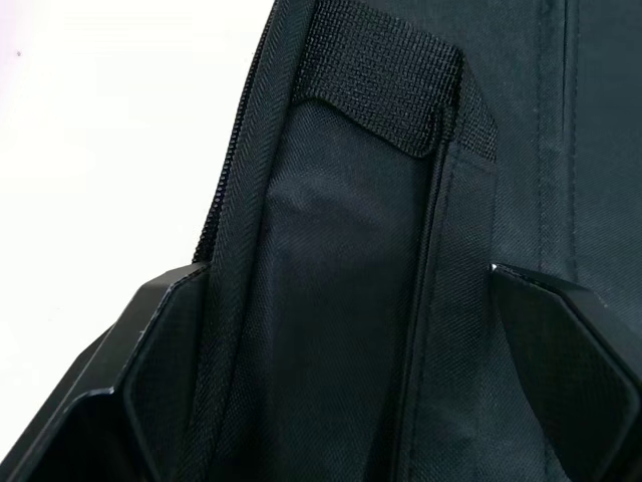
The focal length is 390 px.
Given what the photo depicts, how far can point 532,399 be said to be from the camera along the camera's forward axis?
82mm

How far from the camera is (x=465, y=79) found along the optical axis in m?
0.110

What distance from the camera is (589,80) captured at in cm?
12.2

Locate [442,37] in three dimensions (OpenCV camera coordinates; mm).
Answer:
(35, -58, 112)

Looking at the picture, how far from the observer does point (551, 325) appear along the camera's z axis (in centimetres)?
7.6

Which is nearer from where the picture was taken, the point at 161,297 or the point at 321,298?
the point at 161,297

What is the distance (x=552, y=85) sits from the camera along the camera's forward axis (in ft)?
0.391

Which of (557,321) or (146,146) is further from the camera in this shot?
(146,146)

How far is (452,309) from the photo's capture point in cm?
9.7

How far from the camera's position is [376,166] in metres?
0.103

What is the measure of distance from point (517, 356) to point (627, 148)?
0.264 feet

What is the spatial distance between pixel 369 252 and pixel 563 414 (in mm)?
51

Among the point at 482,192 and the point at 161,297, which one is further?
the point at 482,192

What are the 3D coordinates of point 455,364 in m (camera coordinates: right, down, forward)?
(0.033, 0.030, 0.095)

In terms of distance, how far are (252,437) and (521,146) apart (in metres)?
0.104

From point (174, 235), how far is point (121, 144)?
0.029 metres

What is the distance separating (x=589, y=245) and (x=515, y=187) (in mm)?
27

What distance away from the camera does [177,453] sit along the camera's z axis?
74mm

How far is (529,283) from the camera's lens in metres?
0.083

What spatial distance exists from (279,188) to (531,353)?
0.220 ft

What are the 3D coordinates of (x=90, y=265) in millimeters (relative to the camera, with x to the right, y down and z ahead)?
(-59, 6, 100)
